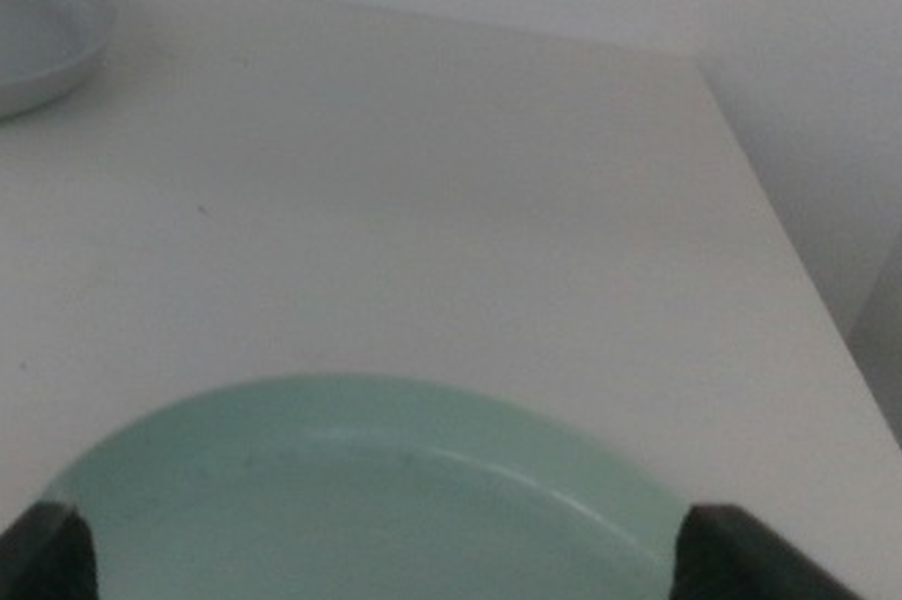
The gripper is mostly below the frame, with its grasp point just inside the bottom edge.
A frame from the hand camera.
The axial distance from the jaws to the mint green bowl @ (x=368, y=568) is one hundred sixty-four millimetres.
